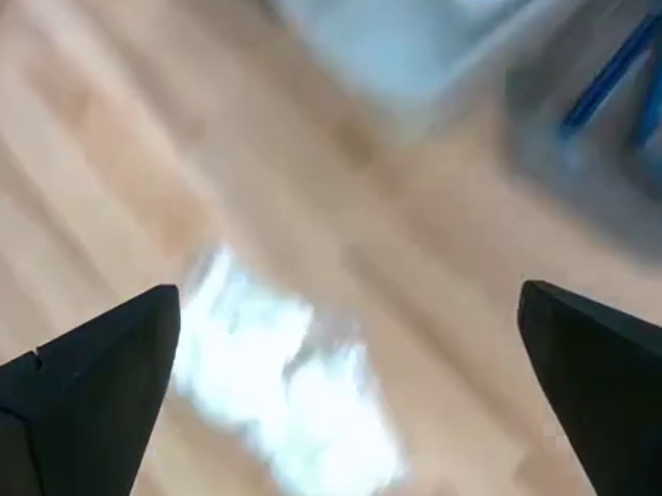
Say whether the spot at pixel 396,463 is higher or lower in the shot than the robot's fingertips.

Lower.

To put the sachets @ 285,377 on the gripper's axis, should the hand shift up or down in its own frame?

Down.

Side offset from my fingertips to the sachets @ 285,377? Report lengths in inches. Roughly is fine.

1 in left.

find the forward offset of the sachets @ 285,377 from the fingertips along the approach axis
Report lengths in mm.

147 mm.

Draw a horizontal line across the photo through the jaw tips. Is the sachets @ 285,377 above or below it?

Below.

